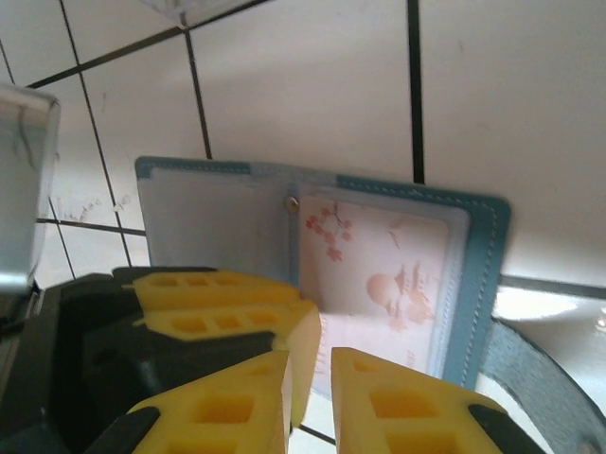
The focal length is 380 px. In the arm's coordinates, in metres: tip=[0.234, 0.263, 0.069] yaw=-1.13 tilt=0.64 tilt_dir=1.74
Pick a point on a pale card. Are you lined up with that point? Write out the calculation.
Pale card: at (379, 283)
Going straight down, the gripper lands at: (398, 288)
Offset right in the picture ≈ -0.008 m
Offset up in the picture ≈ 0.000 m
Picture right, in the arm's axes = (cos(yaw), sin(yaw)) = (cos(-1.13), sin(-1.13)) = (0.427, -0.904)
Picture up, in the arm's axes = (-sin(yaw), cos(yaw)) = (0.904, 0.427)
Move = offset right × picture right + offset up × picture up = -0.008 × (0.427, -0.904) + 0.000 × (0.904, 0.427) = (-0.003, 0.007) m
New position = tip + move = (0.234, 0.263) + (-0.003, 0.007) = (0.231, 0.270) m
Distance to move = √((-0.003)² + 0.007²) = 0.008 m
Lined up (within 0.02 m)? 0.008 < 0.02, so yes
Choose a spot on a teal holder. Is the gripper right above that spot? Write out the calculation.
Teal holder: at (237, 222)
Going straight down, the gripper lands at: (398, 288)
Offset right in the picture ≈ -0.082 m
Offset up in the picture ≈ 0.012 m
Picture right, in the arm's axes = (cos(yaw), sin(yaw)) = (cos(-1.13), sin(-1.13)) = (0.427, -0.904)
Picture up, in the arm's axes = (-sin(yaw), cos(yaw)) = (0.904, 0.427)
Move = offset right × picture right + offset up × picture up = -0.082 × (0.427, -0.904) + 0.012 × (0.904, 0.427) = (-0.024, 0.079) m
New position = tip + move = (0.234, 0.263) + (-0.024, 0.079) = (0.210, 0.342) m
Distance to move = √((-0.024)² + 0.079²) = 0.083 m
Lined up (within 0.02 m)? 0.083 ≥ 0.02, so no
